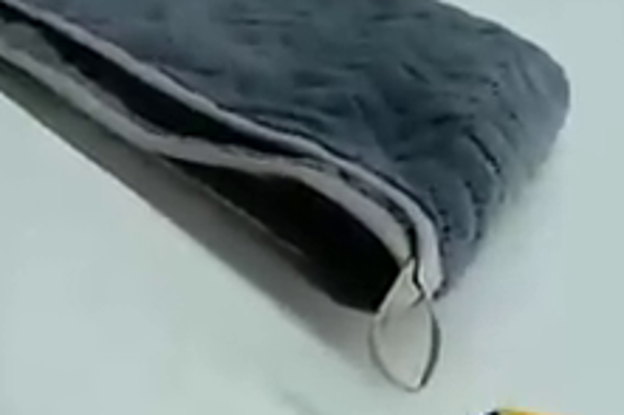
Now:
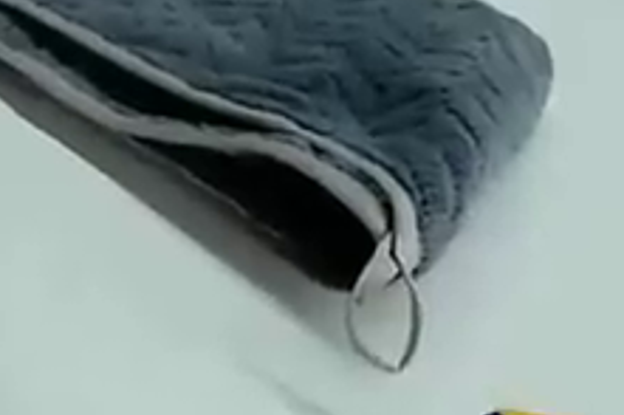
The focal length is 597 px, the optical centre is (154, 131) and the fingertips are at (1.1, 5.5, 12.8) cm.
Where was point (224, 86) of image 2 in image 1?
[250, 107]
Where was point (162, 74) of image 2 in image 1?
[189, 94]
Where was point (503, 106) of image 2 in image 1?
[521, 133]
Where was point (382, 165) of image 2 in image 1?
[406, 191]
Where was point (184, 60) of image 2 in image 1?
[211, 80]
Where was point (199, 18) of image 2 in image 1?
[224, 37]
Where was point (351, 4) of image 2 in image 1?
[373, 25]
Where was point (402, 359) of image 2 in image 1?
[421, 379]
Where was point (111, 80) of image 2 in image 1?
[139, 98]
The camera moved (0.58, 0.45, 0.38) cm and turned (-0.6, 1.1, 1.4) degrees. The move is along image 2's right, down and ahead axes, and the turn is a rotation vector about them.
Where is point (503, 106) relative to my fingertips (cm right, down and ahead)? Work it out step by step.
Same point in image 1: (521, 133)
Lens distortion: too large to triangulate
Estimated depth ≈ 18.9 cm
Right of the camera ≈ 12.6 cm
Down from the camera ≈ -0.9 cm
From the fingertips = (right, down, depth) - fingertips = (12.6, -0.9, 18.9) - (1.1, 5.5, 12.8) = (11.5, -6.4, 6.1) cm
Would the fingertips close on that exact spot? no
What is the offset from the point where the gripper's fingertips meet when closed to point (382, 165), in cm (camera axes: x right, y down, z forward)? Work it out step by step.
Same point in image 1: (406, 191)
Lens distortion: too large to triangulate
Estimated depth ≈ 16.1 cm
Right of the camera ≈ 6.5 cm
Down from the camera ≈ 1.0 cm
From the fingertips = (right, down, depth) - fingertips = (6.5, 1.0, 16.1) - (1.1, 5.5, 12.8) = (5.4, -4.5, 3.3) cm
Would the fingertips close on that exact spot? no
